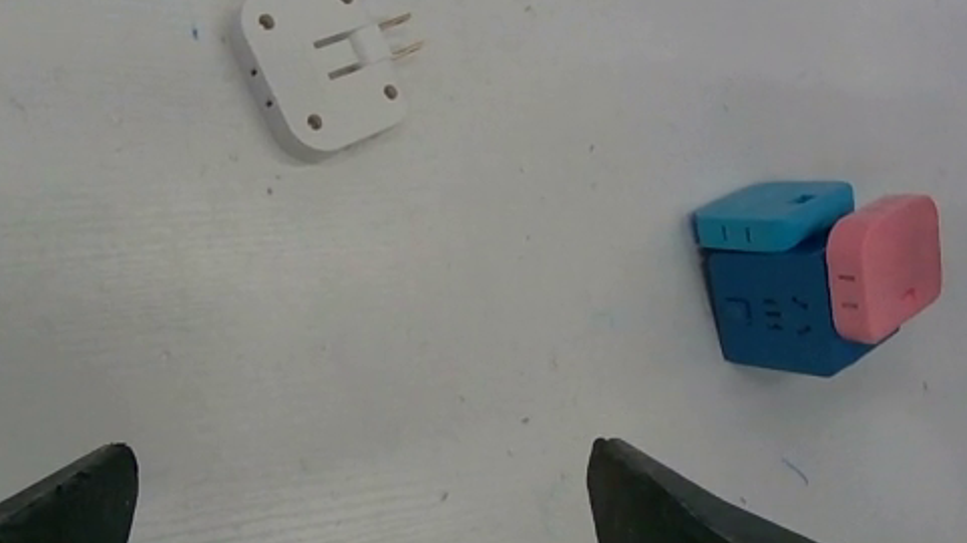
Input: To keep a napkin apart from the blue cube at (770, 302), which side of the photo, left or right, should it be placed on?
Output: left
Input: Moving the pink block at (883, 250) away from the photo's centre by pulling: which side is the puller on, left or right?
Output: right
